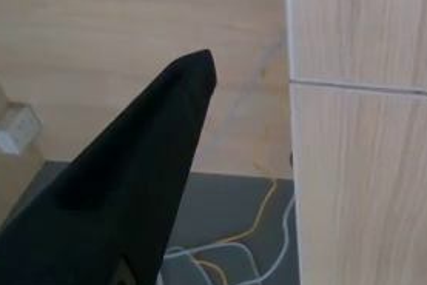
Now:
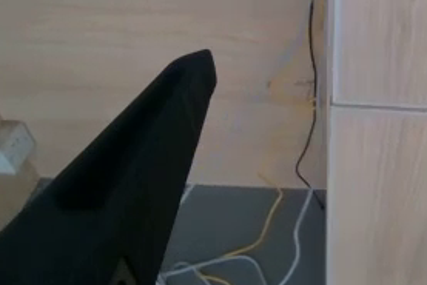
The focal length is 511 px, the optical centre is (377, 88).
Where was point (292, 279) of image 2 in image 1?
[280, 266]
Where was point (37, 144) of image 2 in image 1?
[43, 126]
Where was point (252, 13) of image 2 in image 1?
[248, 3]
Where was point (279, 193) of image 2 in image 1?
[273, 183]
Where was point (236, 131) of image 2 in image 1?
[233, 121]
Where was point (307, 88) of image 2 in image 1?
hidden
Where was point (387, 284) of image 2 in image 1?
[357, 267]
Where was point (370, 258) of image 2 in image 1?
[338, 239]
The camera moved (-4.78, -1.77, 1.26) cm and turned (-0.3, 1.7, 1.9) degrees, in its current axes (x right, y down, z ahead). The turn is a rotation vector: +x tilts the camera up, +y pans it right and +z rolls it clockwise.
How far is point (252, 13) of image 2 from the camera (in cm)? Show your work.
Match in image 1: (248, 3)
Lens distortion: small
Corrected for the turn = (248, 3) rotated by (0.3, -1.7, -1.9) degrees = (229, 4)
Shift in x = 229 − 252 = -23 px
Pixels from centre = 229 − 377 = -148 px
Depth = (focal length × move right − pixels from centre × move ahead) ÷ shift = (511 × (-4.78) − (-148) × 1.26) ÷ (-23) = (-2442.58 − (-186.48)) ÷ (-23) = -2256.1 ÷ (-23) = 98.1 cm
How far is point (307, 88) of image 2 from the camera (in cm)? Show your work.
Match in image 1: hidden, so can't triangulate
Estimated depth ≈ 109.7 cm
